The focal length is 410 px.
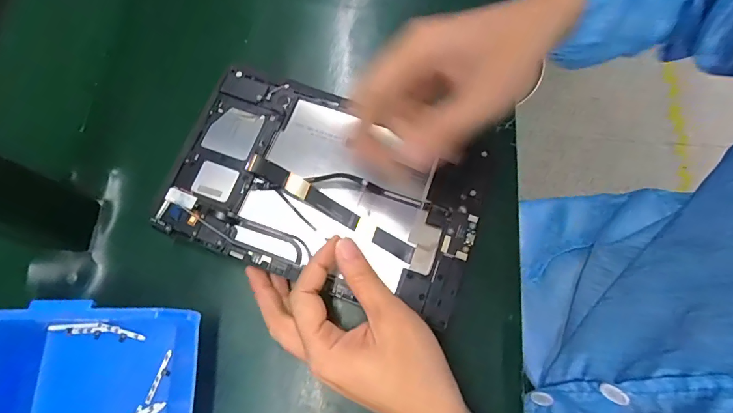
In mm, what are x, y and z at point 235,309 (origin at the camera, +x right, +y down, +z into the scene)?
(-110, 87, 348)

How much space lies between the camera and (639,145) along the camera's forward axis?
111.0cm

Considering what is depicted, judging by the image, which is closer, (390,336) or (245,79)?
(390,336)

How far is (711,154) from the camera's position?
1.090m

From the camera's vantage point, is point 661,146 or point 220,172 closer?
point 220,172

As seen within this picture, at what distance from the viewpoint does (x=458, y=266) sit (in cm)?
31.5

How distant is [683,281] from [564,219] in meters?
0.210

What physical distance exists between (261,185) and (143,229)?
10.8cm

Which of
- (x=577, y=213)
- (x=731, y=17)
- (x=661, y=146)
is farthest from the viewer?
(x=661, y=146)

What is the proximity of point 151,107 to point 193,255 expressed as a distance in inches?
7.80

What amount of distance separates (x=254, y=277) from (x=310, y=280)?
64 millimetres

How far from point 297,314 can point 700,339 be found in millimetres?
246

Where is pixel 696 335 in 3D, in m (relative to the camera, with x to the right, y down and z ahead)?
(0.203, 0.079, 0.253)

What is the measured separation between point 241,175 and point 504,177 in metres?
0.217

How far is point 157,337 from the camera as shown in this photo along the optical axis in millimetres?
319

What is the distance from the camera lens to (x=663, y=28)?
31.2 centimetres

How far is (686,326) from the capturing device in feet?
0.864

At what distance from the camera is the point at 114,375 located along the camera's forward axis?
12.30 inches

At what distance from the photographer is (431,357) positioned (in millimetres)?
246

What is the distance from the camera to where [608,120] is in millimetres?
1094

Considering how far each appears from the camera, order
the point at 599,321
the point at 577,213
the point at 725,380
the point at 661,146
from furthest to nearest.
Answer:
the point at 661,146
the point at 577,213
the point at 599,321
the point at 725,380

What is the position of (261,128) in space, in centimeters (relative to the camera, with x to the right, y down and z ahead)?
(-8.8, -6.5, 34.3)

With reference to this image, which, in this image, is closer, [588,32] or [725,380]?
[725,380]
